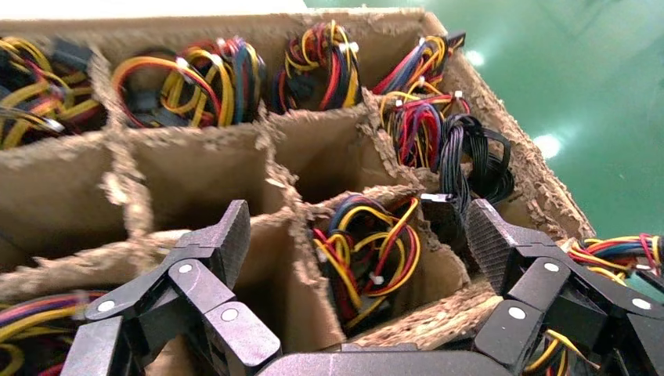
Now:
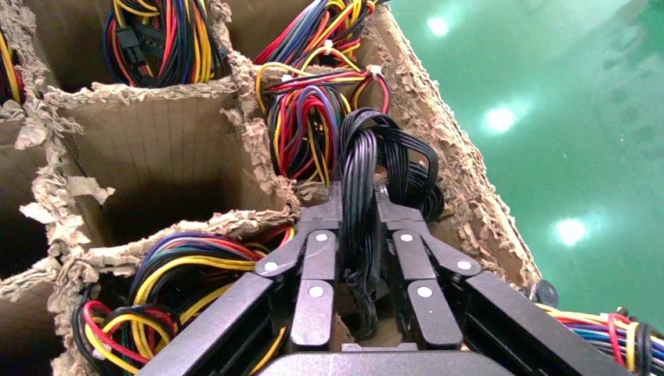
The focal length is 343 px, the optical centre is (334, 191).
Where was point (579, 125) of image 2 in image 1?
[636, 146]
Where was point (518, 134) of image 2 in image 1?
[568, 157]
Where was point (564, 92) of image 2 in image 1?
[615, 112]
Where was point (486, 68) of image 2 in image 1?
[529, 94]
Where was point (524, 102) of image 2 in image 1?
[572, 125]
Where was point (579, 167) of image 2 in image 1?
[640, 188]
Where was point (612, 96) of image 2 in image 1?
out of view
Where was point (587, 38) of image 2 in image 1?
[637, 58]
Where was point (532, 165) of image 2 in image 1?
[587, 188]
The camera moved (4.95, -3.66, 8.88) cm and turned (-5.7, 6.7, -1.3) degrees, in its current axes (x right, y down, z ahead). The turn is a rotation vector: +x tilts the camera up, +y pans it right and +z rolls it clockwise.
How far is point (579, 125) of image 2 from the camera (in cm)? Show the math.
Same point in image 1: (636, 146)
Lens distortion: small
With the camera's turn undone = (636, 146) rotated by (5.7, -6.7, 1.3) degrees = (576, 122)
Shift in x = 576 − 579 = -3 px, too small to triangulate
Estimated depth ≈ 226.1 cm
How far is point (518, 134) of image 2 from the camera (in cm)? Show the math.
Same point in image 1: (568, 157)
Lens distortion: small
With the camera's turn undone = (568, 157) rotated by (5.7, -6.7, 1.3) degrees = (517, 130)
Shift in y = 130 − 134 = -4 px, too small to triangulate
Estimated depth ≈ 199.8 cm
